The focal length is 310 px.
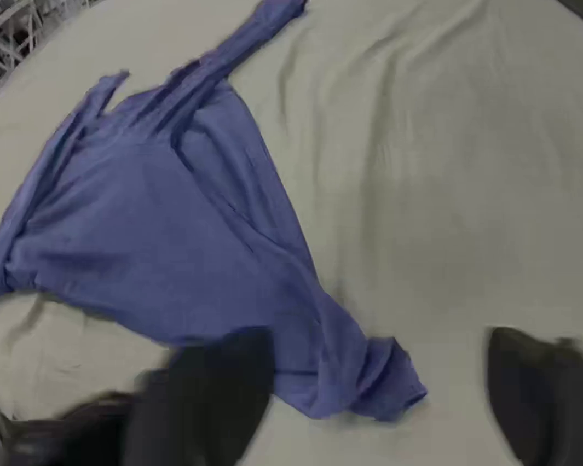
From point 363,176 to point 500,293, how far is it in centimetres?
14.7

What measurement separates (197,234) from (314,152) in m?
0.13

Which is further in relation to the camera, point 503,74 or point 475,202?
point 503,74

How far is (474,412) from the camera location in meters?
0.15

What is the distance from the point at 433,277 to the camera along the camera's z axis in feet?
0.67

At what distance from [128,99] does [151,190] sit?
218 millimetres

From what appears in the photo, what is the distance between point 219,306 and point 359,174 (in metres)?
0.16

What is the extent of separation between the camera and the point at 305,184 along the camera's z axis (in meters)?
0.27

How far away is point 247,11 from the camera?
511 mm

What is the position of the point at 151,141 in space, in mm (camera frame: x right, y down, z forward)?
(-161, -93, 322)

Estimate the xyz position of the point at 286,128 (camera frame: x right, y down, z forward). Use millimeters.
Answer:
(-8, -105, 307)

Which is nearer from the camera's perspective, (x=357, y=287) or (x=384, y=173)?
(x=357, y=287)

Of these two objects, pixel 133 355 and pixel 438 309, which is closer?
pixel 438 309

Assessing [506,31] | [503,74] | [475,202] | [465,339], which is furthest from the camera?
[506,31]

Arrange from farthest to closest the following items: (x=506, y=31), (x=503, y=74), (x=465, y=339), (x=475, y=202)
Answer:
1. (x=506, y=31)
2. (x=503, y=74)
3. (x=475, y=202)
4. (x=465, y=339)

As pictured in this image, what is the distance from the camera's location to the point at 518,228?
0.660 ft

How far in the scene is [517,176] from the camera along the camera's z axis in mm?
223

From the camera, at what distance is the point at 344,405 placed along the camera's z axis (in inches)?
6.54

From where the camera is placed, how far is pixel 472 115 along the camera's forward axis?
0.27 metres

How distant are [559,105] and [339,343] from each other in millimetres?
364

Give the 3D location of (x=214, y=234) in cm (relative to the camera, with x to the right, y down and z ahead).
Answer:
(-6.4, 0.2, 25.5)

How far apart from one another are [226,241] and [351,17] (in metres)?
0.42

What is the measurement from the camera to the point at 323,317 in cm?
19.7
